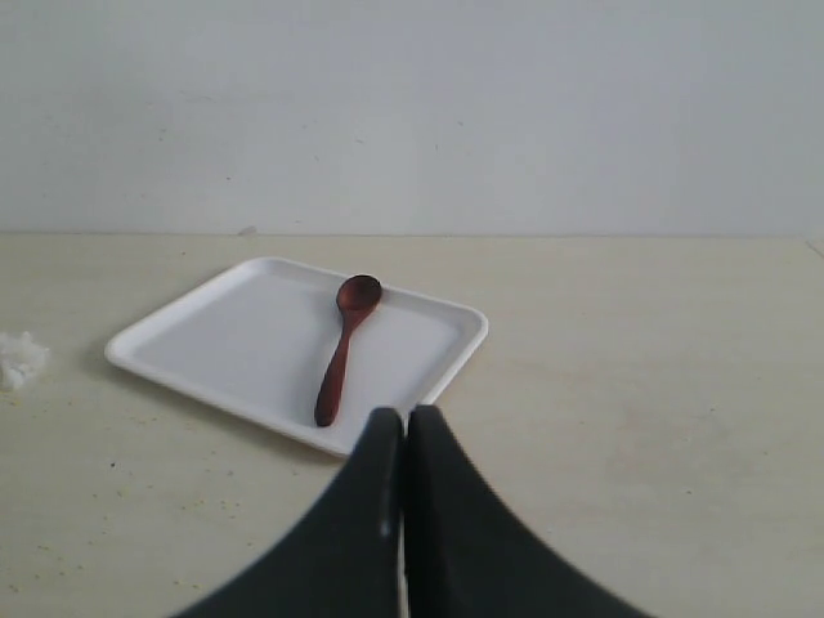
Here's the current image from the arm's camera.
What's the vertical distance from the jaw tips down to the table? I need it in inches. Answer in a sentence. The fingertips are 8 in off the table.
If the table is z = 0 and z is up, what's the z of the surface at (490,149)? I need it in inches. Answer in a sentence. Measured up from the table, the surface at (490,149) is at 4 in.
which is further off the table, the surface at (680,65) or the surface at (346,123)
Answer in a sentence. Of the surface at (680,65) and the surface at (346,123), the surface at (680,65) is higher.
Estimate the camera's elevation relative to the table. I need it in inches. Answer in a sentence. The camera is 11 in above the table.
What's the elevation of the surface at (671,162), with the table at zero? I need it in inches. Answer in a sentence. Measured up from the table, the surface at (671,162) is at 3 in.
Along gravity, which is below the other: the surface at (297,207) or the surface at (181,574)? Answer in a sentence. Of the surface at (297,207) and the surface at (181,574), the surface at (181,574) is lower.
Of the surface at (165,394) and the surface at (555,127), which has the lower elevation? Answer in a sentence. The one that's lower is the surface at (165,394).
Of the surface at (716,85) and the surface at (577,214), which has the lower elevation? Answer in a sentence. The one that's lower is the surface at (577,214).
